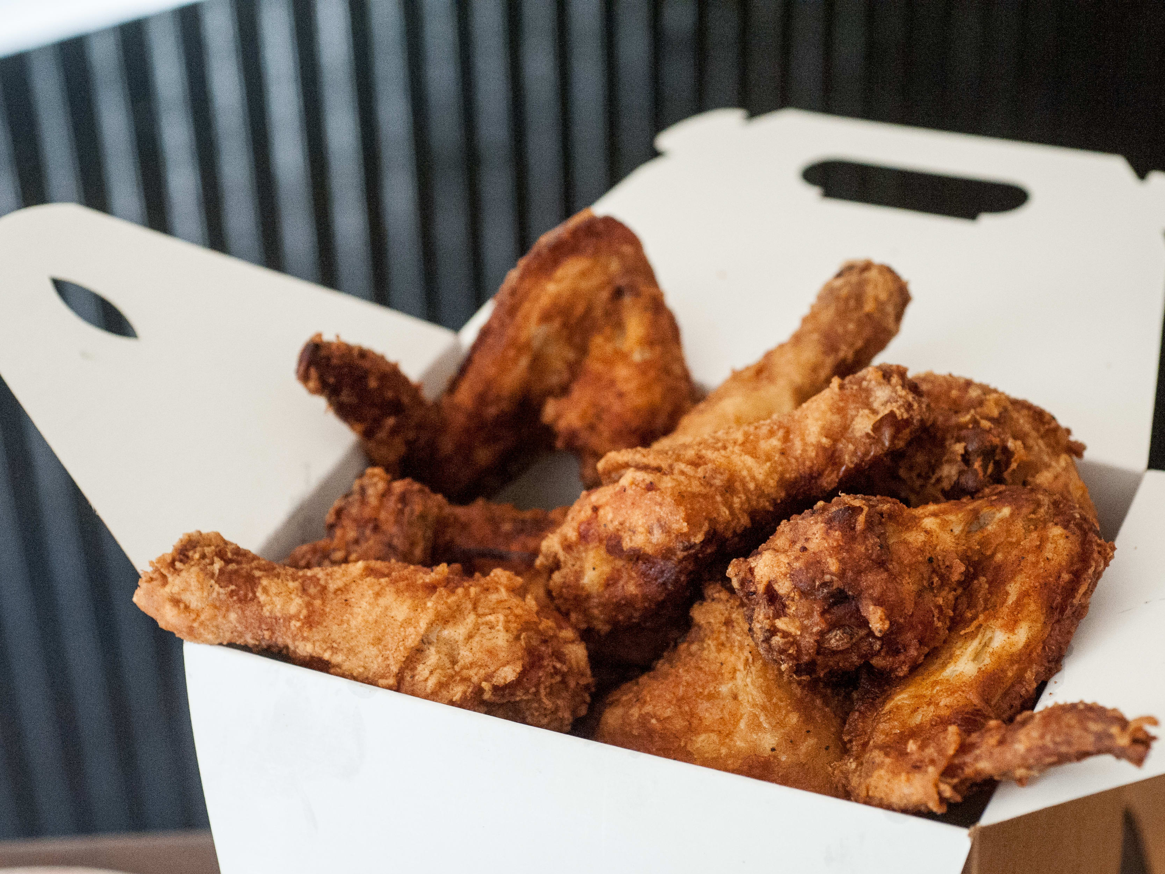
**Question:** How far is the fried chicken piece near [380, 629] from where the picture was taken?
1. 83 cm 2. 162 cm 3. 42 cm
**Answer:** 3

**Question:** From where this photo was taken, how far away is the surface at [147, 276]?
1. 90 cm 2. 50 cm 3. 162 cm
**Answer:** 2

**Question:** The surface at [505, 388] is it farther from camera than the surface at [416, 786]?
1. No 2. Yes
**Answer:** 2

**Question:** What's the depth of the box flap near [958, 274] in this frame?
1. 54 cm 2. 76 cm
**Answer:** 1

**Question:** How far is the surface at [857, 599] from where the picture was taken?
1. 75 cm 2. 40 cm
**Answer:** 2

